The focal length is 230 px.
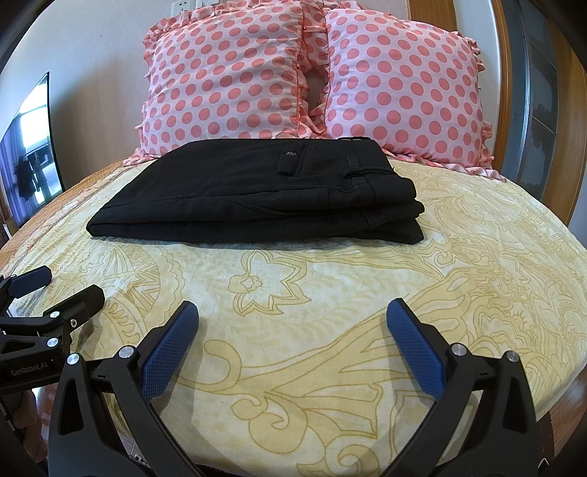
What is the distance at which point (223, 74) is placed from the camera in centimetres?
38.4

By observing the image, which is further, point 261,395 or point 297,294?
point 297,294

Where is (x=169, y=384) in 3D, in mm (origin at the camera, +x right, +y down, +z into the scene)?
(-58, 68, 78)

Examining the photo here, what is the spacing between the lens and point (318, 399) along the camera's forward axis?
7.6 cm

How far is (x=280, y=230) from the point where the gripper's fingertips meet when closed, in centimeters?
5.3

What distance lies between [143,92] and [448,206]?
0.843 meters

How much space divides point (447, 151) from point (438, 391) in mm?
477

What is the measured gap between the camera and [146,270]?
14.1 cm

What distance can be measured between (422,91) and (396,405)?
494 mm

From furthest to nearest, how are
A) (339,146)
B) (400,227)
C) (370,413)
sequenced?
1. (339,146)
2. (400,227)
3. (370,413)

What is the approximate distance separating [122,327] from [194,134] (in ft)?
1.504

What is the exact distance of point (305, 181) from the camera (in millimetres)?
196

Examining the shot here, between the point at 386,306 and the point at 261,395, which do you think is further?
the point at 386,306

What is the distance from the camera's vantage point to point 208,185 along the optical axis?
0.206m

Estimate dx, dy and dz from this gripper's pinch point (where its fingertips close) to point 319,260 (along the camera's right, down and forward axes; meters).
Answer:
(0.016, -0.022, 0.022)

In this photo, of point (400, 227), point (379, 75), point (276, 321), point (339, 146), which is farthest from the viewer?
point (379, 75)

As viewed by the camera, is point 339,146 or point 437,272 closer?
point 437,272

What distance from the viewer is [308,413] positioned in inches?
2.80

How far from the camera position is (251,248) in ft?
0.537

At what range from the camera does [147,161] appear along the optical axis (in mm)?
464

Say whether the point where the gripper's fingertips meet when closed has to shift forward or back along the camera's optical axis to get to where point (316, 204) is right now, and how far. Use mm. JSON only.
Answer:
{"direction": "forward", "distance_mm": 21}

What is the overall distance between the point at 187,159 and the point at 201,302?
0.785 feet

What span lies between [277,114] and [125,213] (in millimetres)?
366

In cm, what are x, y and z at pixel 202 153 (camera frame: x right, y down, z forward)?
(-13.4, -12.5, 29.9)

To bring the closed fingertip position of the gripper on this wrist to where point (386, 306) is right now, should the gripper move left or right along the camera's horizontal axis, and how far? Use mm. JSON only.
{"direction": "right", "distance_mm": 51}

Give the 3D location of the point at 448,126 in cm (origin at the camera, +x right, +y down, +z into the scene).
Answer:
(31.6, -22.9, 34.1)

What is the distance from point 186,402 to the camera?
72mm
